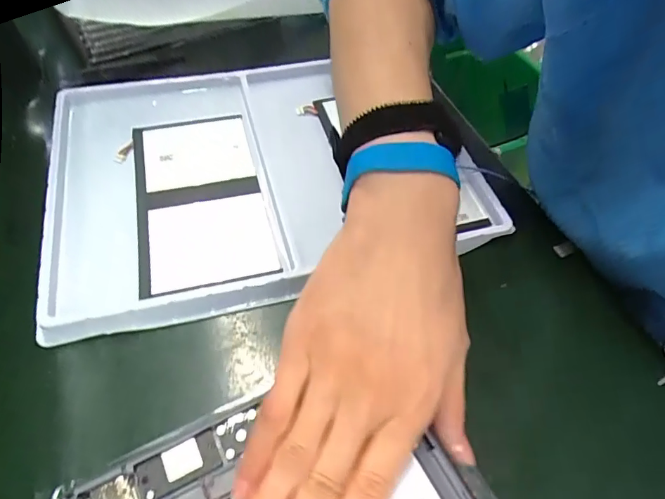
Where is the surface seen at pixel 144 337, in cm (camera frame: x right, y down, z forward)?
(-11.5, 5.3, 28.3)

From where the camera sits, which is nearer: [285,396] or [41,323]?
[285,396]

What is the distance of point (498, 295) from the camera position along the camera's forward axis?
1.138ft

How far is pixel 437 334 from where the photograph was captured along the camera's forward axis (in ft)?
0.74

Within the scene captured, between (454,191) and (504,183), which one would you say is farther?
(504,183)

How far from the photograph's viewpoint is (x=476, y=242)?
0.34 m

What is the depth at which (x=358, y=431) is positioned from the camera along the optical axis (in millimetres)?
207

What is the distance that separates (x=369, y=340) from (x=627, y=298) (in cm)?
21.6

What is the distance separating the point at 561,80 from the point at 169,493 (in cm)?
29.5

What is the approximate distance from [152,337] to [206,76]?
0.24 meters

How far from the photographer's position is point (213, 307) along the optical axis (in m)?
0.29

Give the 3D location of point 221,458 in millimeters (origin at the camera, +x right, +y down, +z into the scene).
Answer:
(-53, 100, 223)

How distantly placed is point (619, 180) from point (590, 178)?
0.063ft

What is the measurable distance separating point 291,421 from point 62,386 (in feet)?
0.48

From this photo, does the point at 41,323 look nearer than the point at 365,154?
No

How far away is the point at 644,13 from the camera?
8.78 inches

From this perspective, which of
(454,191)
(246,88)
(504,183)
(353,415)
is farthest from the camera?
(246,88)

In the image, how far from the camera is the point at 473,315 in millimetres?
352

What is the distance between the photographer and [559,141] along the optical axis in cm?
29.3

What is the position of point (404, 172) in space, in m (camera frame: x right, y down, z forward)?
(0.035, -0.037, 0.225)

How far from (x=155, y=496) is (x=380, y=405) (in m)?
0.11

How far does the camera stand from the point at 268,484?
0.653 ft

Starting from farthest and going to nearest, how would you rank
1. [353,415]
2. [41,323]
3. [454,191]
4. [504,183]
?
[504,183]
[41,323]
[454,191]
[353,415]
